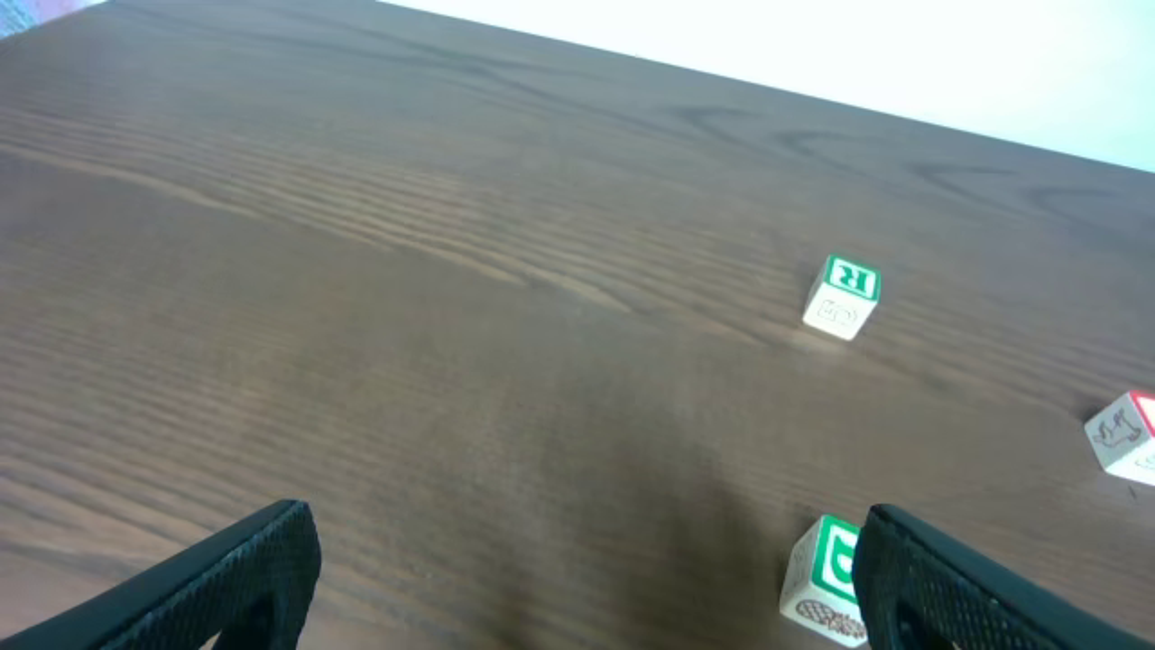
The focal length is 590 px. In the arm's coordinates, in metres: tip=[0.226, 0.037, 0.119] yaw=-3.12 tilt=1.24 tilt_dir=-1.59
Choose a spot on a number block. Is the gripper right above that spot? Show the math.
Number block: pixel (1121, 432)
Where the gripper would land: below the picture
Gap right in the picture ≈ 0.278 m
Gap up in the picture ≈ 0.120 m
Picture right, in the arm's axes = (cos(yaw), sin(yaw)) = (cos(-3.12), sin(-3.12)) = (-1.000, -0.022)
Picture up, in the arm's axes = (-sin(yaw), cos(yaw)) = (0.022, -1.000)
Move = gap right × picture right + gap up × picture up = 0.278 × (-1.000, -0.022) + 0.120 × (0.022, -1.000) = (-0.275, -0.126) m
Target = tip + move = (0.226, 0.037) + (-0.275, -0.126) = (-0.049, -0.089) m
Distance to move = √((-0.275)² + (-0.126)²) = 0.302 m
Lined up (within 0.02 m)? 0.302 ≥ 0.02, so no
